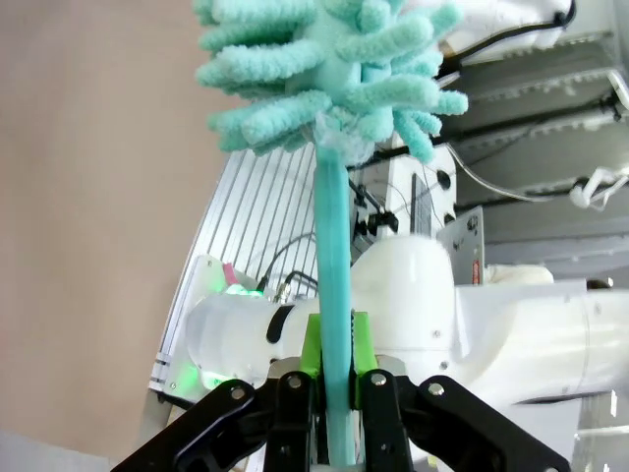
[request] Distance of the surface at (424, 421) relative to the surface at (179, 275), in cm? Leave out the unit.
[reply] 36.0
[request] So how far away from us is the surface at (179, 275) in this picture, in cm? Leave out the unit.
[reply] 39.8
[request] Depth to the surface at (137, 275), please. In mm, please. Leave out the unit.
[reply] 355
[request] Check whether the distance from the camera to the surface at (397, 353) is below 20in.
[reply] Yes.
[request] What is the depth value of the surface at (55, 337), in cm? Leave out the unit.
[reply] 27.1
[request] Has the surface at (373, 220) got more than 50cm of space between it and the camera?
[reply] Yes.
